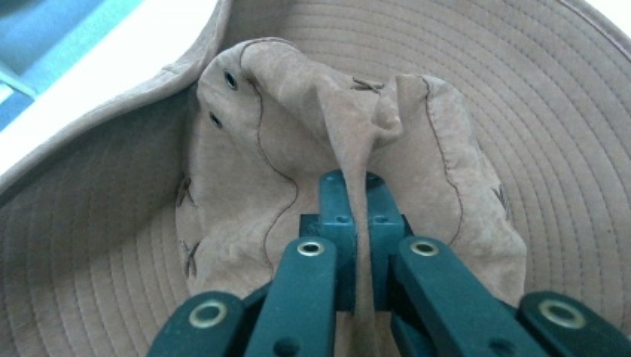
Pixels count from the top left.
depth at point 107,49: 360 millimetres
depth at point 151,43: 352 millimetres
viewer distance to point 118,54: 354 millimetres
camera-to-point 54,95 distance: 347 millimetres
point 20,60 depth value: 1196 millimetres
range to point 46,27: 1237 millimetres
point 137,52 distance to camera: 351 millimetres
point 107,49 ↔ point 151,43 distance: 53 millimetres
